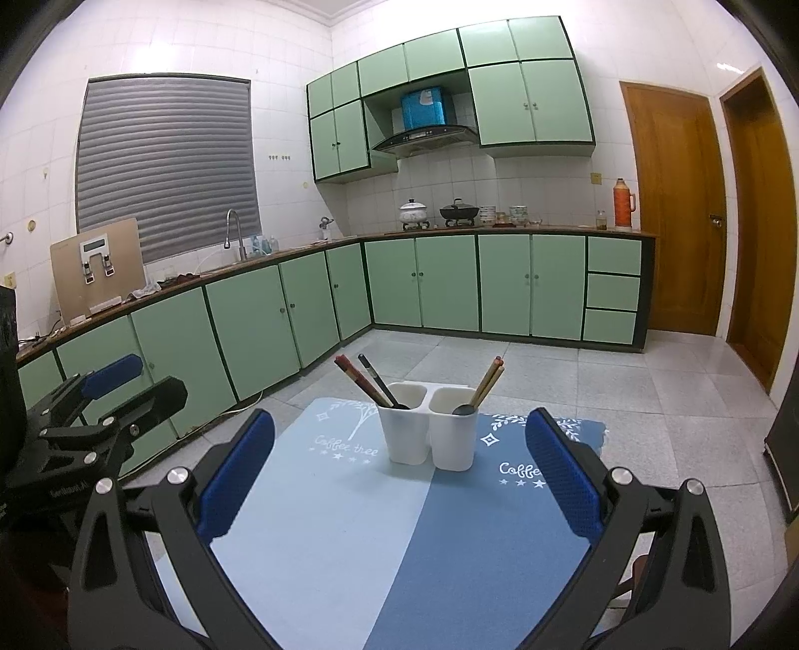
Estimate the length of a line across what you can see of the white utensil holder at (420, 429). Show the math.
True size ≈ 14.1 cm
Opposite edges: (381, 421), (475, 430)
Apparent size = √((475 − 381)² + (430 − 421)²) = 94 px
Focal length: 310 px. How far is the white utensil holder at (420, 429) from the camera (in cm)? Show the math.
Depth = focal length × true size / apparent size = 310 × 14.1 / 94 = 46.5 cm
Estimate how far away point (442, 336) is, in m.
2.315
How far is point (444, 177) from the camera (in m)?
2.397
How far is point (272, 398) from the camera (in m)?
1.691
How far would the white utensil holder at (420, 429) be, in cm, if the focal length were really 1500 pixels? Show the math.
Depth = focal length × true size / apparent size = 1500 × 14.1 / 94 = 225.0 cm
